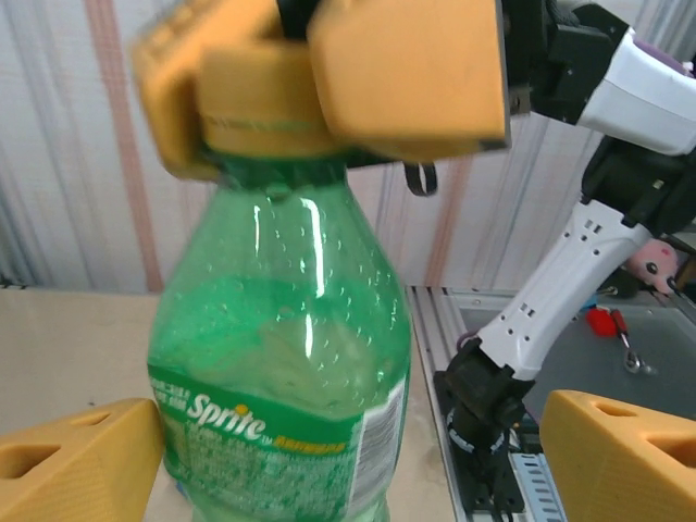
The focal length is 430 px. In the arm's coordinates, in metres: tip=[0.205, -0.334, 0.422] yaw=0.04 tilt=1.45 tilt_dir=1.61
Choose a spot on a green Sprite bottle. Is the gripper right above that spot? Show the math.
Green Sprite bottle: at (285, 358)
Spot straight below the gripper: (347, 412)
Offset right in the picture: about -0.012 m
Offset up in the picture: about -0.005 m, ignoring height (the point only appears above the landing spot because of the viewpoint)
Picture right, in the arm's axes = (cos(yaw), sin(yaw)) = (cos(0.04), sin(0.04)) = (0.999, 0.040)
Picture up, in the arm's axes = (-sin(yaw), cos(yaw)) = (-0.040, 0.999)
Move = offset right * picture right + offset up * picture up = -0.012 * (0.999, 0.040) + (-0.005) * (-0.040, 0.999) = (-0.012, -0.005) m
New position = tip + move = (0.205, -0.334) + (-0.012, -0.005) = (0.193, -0.339) m
Length of the move = sqrt((-0.012)^2 + (-0.005)^2) = 0.013 m
Lined up (within 0.02 m)? 0.013 < 0.02, so yes
